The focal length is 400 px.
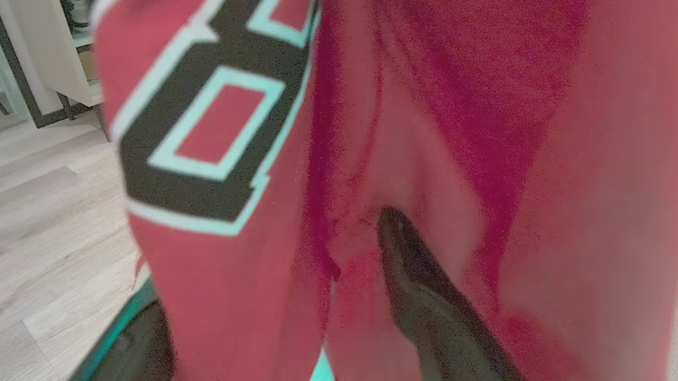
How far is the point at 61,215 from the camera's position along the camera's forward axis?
0.968 meters

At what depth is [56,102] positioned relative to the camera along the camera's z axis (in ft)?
4.766

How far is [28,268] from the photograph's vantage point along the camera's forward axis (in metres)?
0.820

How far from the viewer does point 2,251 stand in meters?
0.860

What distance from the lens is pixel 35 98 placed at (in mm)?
1392

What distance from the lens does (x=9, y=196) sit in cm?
103.0

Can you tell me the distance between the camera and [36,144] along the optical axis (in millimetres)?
1276

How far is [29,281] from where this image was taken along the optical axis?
79.0cm
